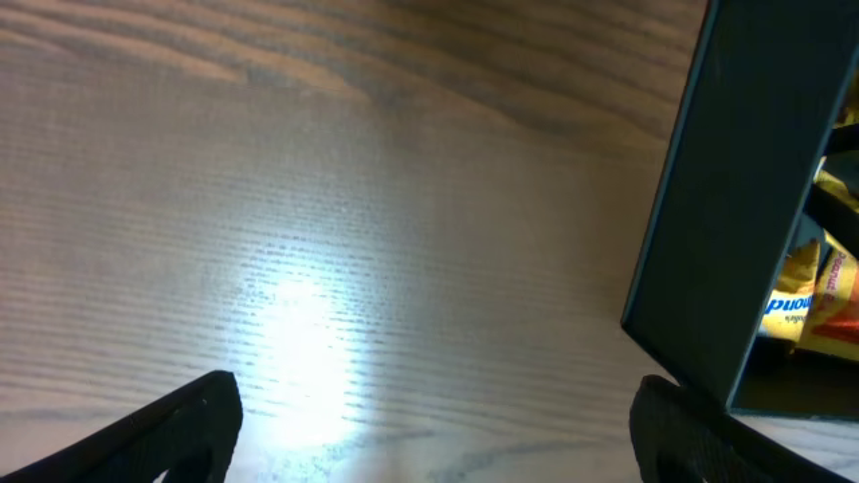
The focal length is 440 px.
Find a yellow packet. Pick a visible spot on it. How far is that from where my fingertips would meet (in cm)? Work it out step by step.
Where the fingertips would meet: pixel (428, 396), depth ≈ 9.5 cm
Yellow packet: pixel (788, 303), depth ≈ 20.8 cm
Forward = object depth − fingertip depth = 20.8 − 9.5 = 11.3 cm
Right of the fingertips ≈ 17.3 cm
Down from the fingertips ≈ -0.4 cm
Straight-line distance = √(forward² + right² + down²) = √(11.3² + 17.3² + (-0.4)²) = 20.7 cm
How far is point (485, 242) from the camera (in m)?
0.235
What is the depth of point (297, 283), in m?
0.230
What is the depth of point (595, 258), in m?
0.243
